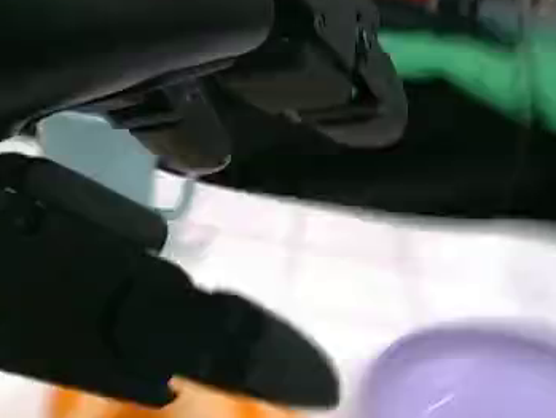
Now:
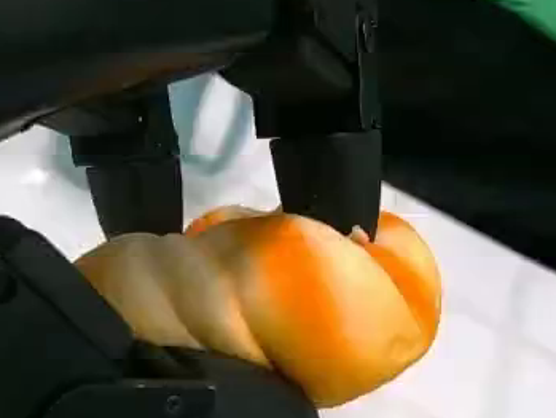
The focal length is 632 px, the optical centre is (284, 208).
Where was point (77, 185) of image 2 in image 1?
hidden
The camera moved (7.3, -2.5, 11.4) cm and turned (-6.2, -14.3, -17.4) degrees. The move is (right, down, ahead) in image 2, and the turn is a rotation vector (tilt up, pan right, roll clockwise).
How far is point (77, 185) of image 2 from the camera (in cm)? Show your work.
Match in image 1: hidden, so can't triangulate
Depth ≈ 32.5 cm
